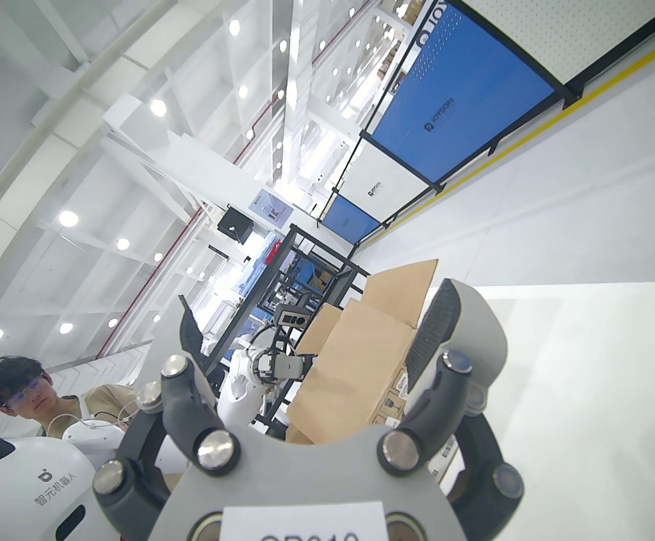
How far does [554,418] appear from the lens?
0.29 metres

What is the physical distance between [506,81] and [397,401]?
8.272 feet

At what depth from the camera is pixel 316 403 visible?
0.39 meters

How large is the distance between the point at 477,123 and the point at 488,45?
67.4cm

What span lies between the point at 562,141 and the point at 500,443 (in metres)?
2.04

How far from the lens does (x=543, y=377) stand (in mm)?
326

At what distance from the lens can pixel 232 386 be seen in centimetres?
51.1

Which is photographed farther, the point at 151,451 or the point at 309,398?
the point at 309,398

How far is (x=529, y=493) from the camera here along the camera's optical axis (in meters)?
0.27

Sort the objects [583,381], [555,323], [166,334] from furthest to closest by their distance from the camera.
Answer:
[555,323] > [583,381] > [166,334]

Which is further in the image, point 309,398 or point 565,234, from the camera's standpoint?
point 565,234

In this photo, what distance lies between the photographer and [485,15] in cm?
145.7

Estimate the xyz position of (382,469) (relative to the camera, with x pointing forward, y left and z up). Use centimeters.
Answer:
(5.4, -1.3, -4.5)

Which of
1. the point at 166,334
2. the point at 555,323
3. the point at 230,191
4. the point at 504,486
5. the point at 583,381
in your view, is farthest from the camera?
the point at 230,191

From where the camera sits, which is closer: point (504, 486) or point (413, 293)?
point (504, 486)

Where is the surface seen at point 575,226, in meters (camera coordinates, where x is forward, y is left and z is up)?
(1.091, -1.181, 0.200)

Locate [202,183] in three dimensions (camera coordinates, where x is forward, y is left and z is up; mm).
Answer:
(3695, 1823, 1271)

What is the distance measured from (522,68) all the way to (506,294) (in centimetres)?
217.5

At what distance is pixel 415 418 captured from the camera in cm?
6.3

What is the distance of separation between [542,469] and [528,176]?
2.00 meters

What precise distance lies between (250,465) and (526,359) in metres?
0.46

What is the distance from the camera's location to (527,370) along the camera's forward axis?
0.35 metres

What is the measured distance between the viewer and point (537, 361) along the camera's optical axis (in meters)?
0.35
